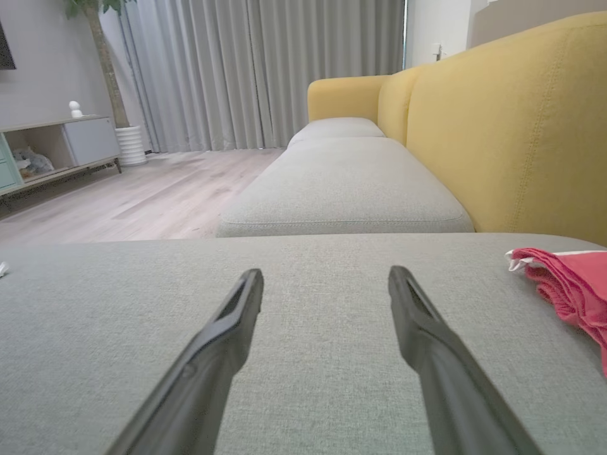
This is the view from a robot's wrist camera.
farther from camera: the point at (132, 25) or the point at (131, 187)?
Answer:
the point at (132, 25)
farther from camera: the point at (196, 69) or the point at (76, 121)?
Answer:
the point at (196, 69)
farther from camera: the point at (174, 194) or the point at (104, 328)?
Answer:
the point at (174, 194)
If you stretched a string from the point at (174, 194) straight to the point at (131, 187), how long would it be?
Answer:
0.52 meters
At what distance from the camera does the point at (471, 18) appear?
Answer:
1.54 meters
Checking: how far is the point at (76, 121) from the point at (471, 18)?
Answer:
2.72 meters
